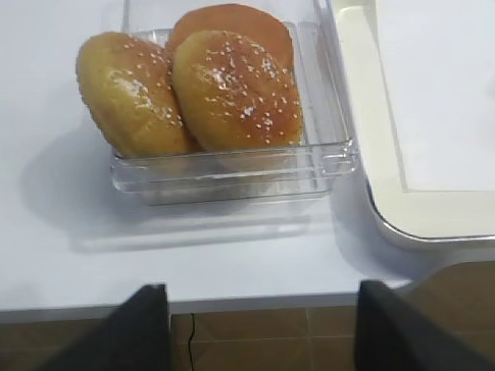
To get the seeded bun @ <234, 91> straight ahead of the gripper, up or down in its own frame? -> Up
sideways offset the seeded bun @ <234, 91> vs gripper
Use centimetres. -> Left by 1.2 centimetres
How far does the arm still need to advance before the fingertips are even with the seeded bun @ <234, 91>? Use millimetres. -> Around 179 millimetres
